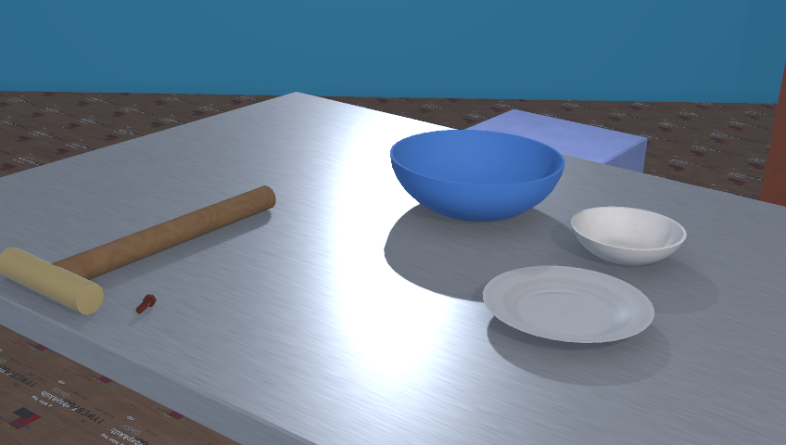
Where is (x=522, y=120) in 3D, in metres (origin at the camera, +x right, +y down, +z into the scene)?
(0.315, -0.247, 2.451)

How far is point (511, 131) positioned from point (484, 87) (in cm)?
210.6

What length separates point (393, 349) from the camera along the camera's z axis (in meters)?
0.787

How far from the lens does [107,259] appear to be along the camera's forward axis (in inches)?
34.70

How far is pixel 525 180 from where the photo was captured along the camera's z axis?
1.104 metres

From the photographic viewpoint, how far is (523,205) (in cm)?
100.2

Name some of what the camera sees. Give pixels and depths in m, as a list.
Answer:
- plate (568, 304): 0.862 m

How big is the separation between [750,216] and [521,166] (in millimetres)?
251

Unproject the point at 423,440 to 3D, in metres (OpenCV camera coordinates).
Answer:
(0.020, 0.146, 0.675)

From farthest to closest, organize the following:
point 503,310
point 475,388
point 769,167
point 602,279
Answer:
1. point 769,167
2. point 602,279
3. point 503,310
4. point 475,388

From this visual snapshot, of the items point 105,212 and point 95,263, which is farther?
point 105,212

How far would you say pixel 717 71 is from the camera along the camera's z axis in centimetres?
448.1

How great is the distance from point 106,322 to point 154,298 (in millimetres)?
45

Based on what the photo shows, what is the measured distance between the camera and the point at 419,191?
1.006 m

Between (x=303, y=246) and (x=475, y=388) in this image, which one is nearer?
(x=475, y=388)

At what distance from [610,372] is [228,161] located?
58.4 centimetres

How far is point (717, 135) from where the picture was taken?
4055mm

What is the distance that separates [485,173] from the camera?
1.130 metres
